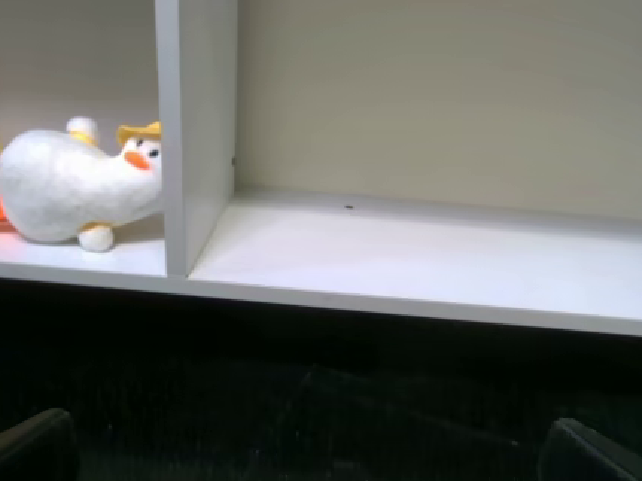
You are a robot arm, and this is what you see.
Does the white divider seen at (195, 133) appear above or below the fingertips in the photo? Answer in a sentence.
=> In the photo, the white divider seen at (195, 133) is above the fingertips.
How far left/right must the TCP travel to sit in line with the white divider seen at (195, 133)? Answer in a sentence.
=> The side offset from the fingertips to the white divider seen at (195, 133) works out to 7.8 centimetres to the left.
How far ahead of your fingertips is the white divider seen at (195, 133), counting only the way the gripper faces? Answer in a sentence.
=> In the gripper's forward direction, the gap from the tips to the white divider seen at (195, 133) measures 24.0 centimetres.
